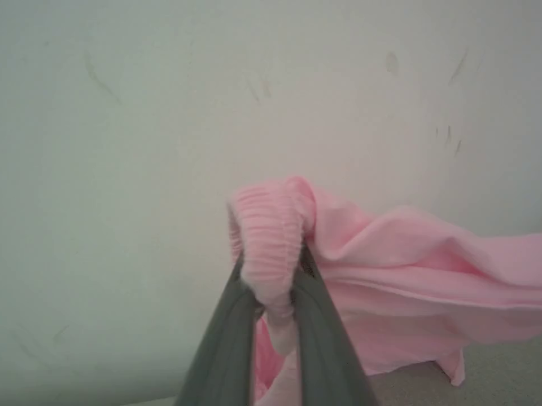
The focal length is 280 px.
Operator: What depth does the camera see the point at column 415, row 81 at in m?
Robot: Around 0.278 m
Operator: Depth to the point at column 188, row 91, please. I need it in m.
Robot: Around 0.187 m
Operator: Tell me which of the point at column 64, row 152 and the point at column 116, row 270 sits nearer to the lens.
Robot: The point at column 64, row 152
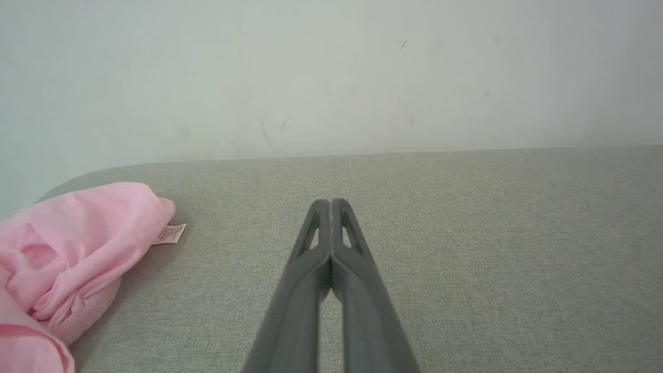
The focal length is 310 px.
Operator: What depth does the camera see the garment at pixel column 34, row 278 at in m?
Robot: Around 0.228 m
Operator: Depth to the point at column 27, row 78, please. I need it in m.
Robot: Around 0.501 m
Operator: Tell me which of the point at column 467, row 74 and the point at column 567, row 214 sits nearer to the lens.
Robot: The point at column 567, row 214
